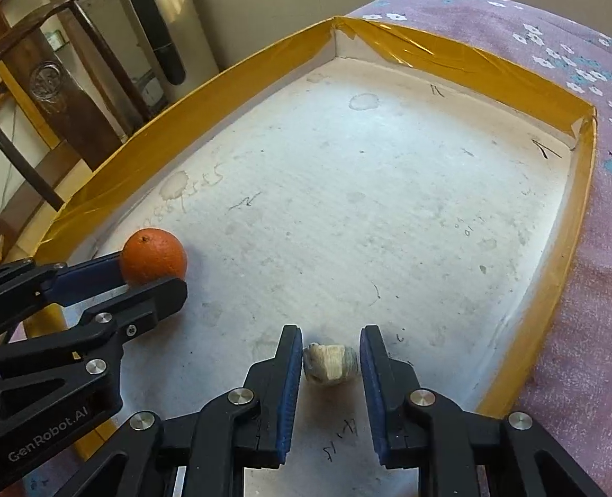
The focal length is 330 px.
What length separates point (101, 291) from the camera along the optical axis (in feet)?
0.480

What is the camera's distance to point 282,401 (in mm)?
78

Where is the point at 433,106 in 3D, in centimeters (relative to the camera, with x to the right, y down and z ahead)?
(9.1, -10.3, 20.6)

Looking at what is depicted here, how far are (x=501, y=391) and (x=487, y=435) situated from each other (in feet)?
0.102

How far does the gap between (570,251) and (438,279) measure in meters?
0.063

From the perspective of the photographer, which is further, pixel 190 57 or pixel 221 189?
pixel 190 57

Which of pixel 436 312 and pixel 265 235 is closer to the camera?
pixel 436 312

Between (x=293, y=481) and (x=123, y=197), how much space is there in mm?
191

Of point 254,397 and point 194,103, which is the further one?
point 194,103

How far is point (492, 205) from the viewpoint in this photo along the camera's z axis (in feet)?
0.510

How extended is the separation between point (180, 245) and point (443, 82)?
22.2cm

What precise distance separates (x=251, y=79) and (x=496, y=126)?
18.2 cm

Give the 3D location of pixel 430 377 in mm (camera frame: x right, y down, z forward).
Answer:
(50, 53, 119)

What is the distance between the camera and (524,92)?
171 mm

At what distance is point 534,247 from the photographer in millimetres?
138

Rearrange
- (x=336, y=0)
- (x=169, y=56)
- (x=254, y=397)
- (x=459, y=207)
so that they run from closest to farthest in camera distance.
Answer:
(x=254, y=397) → (x=459, y=207) → (x=336, y=0) → (x=169, y=56)

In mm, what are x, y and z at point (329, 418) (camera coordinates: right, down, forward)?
(9, 68, 117)

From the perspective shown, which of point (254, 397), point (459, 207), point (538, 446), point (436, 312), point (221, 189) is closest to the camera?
point (538, 446)

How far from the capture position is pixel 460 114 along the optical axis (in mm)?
198

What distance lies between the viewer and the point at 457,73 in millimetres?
202

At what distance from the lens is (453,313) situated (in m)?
0.131

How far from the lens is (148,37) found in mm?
1281

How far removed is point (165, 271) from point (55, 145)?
1843 millimetres
